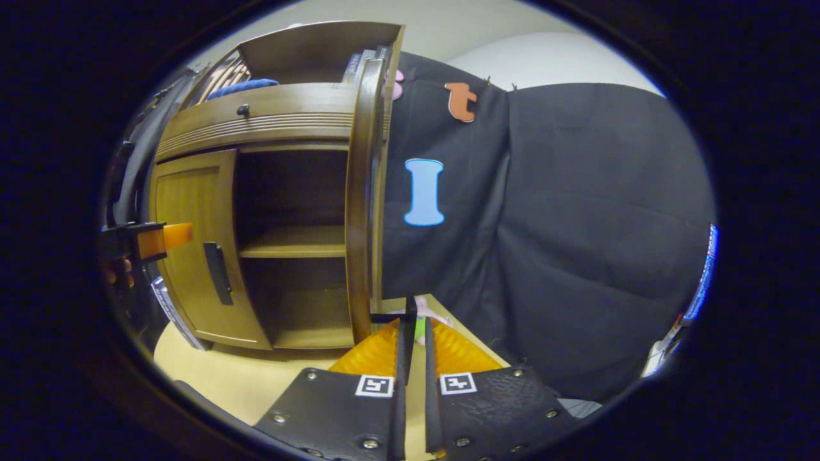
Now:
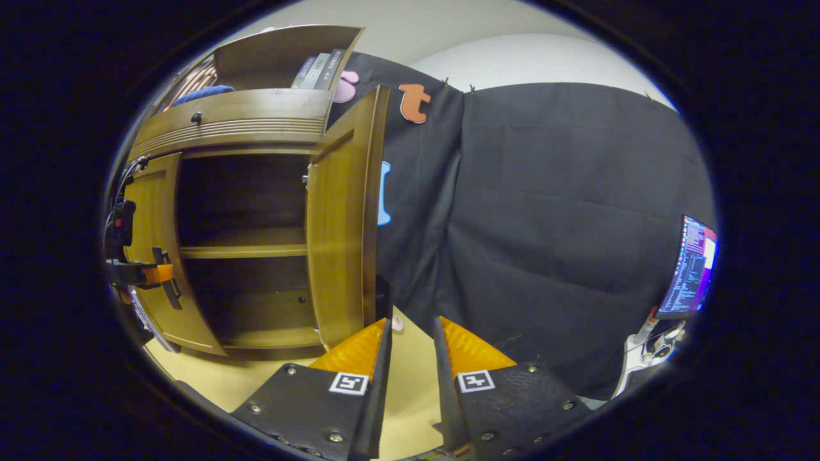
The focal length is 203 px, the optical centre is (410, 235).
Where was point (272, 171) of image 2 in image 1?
[325, 168]
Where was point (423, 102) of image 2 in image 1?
[469, 101]
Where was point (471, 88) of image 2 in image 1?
[514, 87]
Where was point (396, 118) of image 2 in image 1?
[445, 116]
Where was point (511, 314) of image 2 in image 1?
[555, 317]
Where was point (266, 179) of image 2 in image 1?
[319, 177]
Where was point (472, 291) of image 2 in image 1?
[519, 293]
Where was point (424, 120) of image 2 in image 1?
[472, 119]
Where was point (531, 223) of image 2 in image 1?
[580, 226]
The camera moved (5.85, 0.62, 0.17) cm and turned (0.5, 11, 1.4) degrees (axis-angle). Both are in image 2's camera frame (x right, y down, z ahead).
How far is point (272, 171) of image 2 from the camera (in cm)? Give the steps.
In image 1: (325, 168)
Lens distortion: too large to triangulate
Depth ≈ 50.3 cm
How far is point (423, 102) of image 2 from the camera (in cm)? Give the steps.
In image 1: (469, 101)
Lens distortion: too large to triangulate
Depth ≈ 85.4 cm
